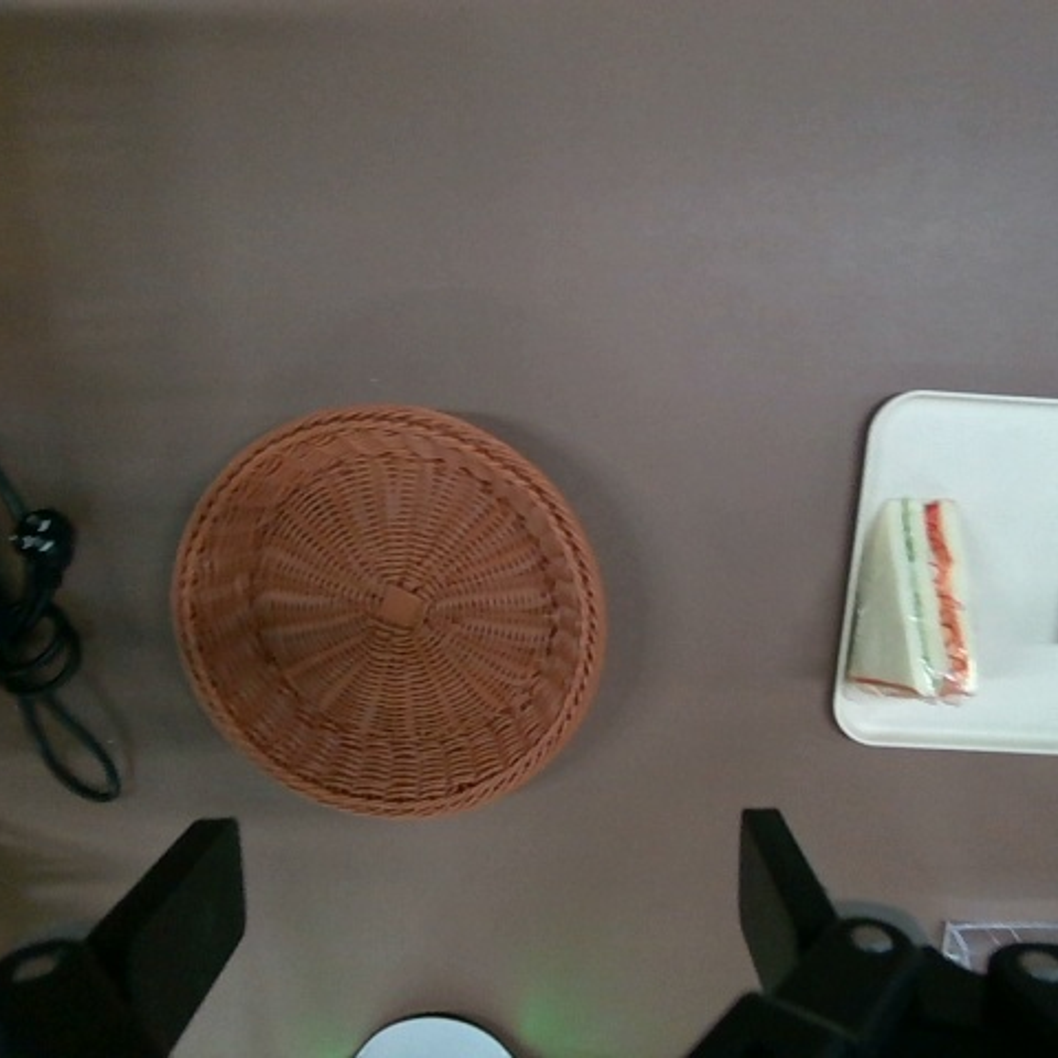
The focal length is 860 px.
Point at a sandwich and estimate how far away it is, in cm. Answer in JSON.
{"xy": [911, 649], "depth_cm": 58.6}
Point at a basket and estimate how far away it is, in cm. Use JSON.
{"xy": [391, 596], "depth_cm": 61.5}
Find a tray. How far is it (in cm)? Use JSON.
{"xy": [1048, 474], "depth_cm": 60.3}
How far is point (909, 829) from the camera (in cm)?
67.0
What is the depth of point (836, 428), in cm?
59.7
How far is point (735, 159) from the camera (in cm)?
55.6
